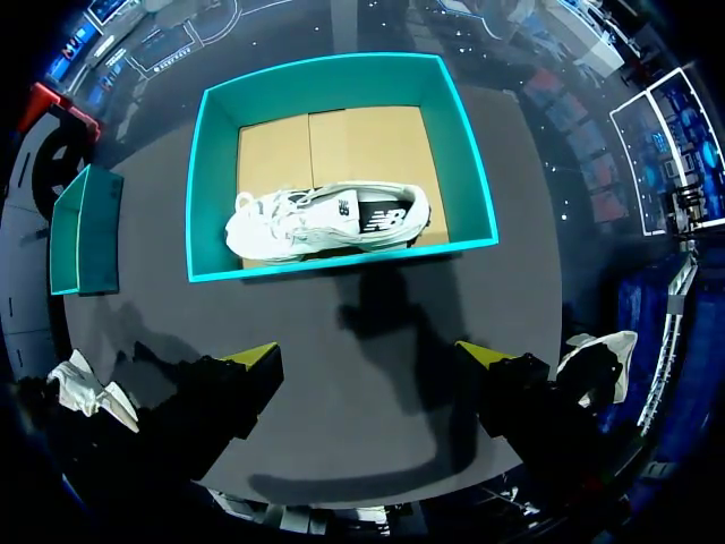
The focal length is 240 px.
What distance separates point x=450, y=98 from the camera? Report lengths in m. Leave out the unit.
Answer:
0.265
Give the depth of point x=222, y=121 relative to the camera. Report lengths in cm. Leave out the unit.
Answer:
30.4
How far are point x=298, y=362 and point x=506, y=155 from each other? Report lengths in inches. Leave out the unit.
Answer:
22.1
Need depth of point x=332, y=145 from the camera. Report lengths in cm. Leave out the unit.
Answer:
38.0
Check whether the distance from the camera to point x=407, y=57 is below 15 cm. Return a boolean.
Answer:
False
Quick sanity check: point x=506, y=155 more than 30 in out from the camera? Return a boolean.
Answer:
False
